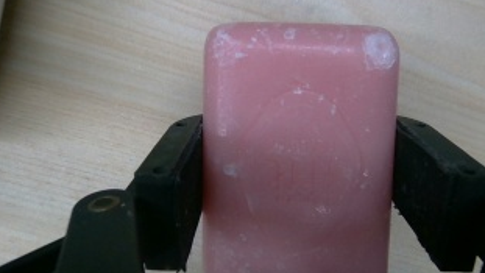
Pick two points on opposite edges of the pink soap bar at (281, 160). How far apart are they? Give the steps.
Actual size ≈ 4.7 cm
Edges: (205, 158), (392, 163)
Size in pixels = √((392 − 205)² + (163 − 158)²) = 187 px
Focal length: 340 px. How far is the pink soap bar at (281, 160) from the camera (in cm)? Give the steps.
Distance = focal length × actual size / size in pixels = 340 × 4.7 / 187 = 8.5 cm
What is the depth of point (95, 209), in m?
0.064
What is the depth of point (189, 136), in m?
0.086
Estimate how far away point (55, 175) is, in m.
0.139
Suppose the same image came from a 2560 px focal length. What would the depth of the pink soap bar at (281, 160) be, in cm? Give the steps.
Distance = focal length × actual size / size in pixels = 2560 × 4.7 / 187 = 64.3 cm
